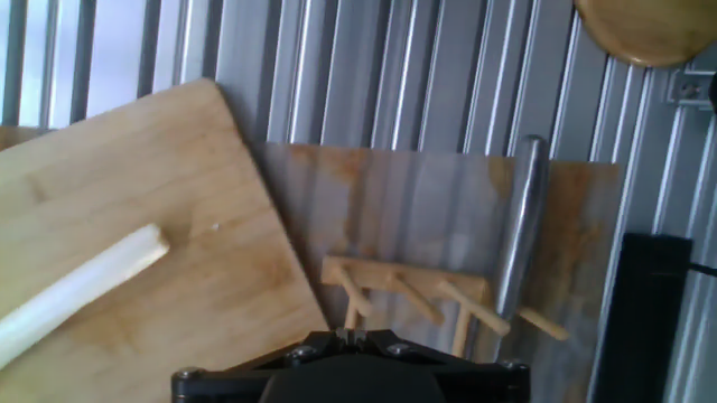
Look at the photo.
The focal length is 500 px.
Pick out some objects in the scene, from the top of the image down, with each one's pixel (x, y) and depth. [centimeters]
1. round wooden board: [642, 33]; 42.4 cm
2. brown stained metal sheet: [446, 212]; 41.2 cm
3. wooden peg rack: [419, 284]; 40.0 cm
4. wooden cutting board: [231, 289]; 36.2 cm
5. white stick: [43, 314]; 32.3 cm

